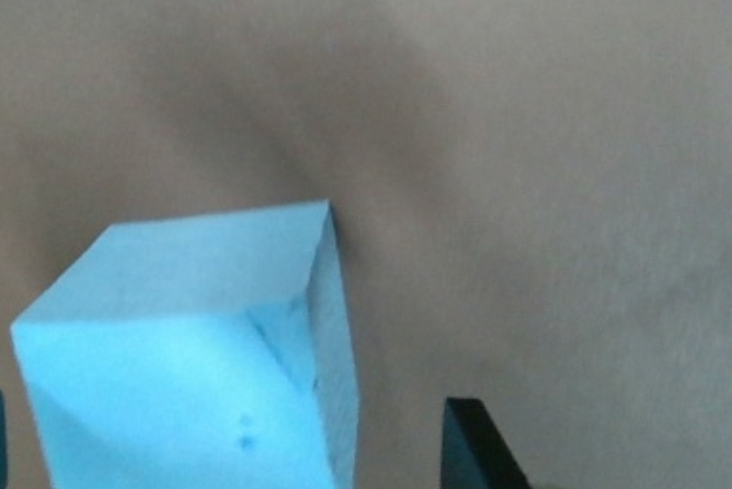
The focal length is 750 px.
how far is the blue block off the gripper centerline, left or right in mm? A rough figure will do. Write numbers in words. left by six millimetres
